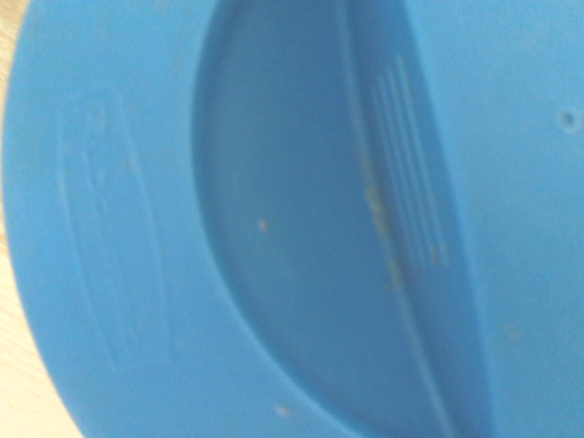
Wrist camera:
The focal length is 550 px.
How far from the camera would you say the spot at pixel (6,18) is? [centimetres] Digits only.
30.5
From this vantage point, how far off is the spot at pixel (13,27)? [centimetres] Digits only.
30.5
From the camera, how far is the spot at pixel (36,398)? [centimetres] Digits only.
29.3
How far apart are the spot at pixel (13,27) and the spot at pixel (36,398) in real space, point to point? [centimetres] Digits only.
20.0
